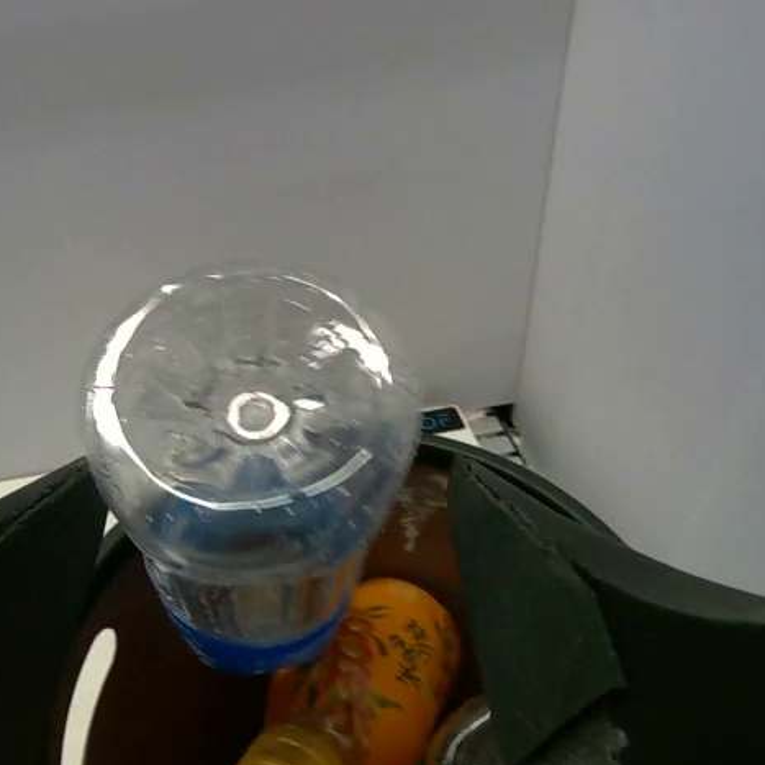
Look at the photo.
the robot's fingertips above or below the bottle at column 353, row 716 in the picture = above
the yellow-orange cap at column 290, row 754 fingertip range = 11.0 centimetres
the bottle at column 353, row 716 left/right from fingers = right: 2.4 centimetres
